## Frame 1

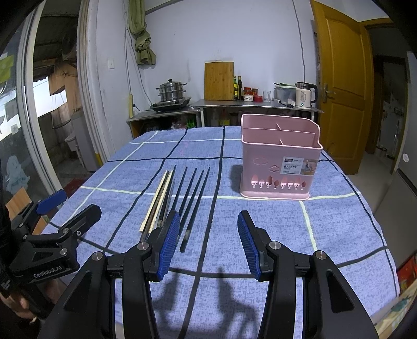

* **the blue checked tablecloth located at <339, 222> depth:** 0.205 meters
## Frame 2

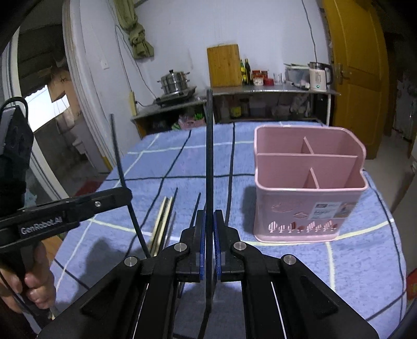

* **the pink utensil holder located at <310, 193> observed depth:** 0.139 meters
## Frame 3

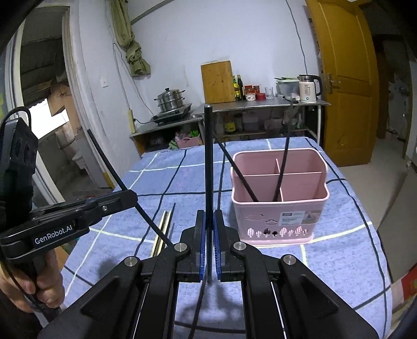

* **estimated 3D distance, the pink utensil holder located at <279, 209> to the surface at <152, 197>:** 0.359 meters
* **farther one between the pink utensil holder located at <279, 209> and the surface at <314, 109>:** the surface at <314, 109>
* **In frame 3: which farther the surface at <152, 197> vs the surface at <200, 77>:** the surface at <200, 77>
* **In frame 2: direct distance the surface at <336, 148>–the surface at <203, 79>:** 1.567 meters
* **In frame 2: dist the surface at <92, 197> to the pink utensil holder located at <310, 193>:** 0.202 meters
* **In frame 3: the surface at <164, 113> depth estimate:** 1.328 meters
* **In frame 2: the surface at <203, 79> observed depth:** 1.419 meters
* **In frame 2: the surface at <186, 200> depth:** 0.316 meters
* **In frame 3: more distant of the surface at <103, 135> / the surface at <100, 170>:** the surface at <100, 170>
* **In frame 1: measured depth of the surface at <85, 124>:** 1.369 meters
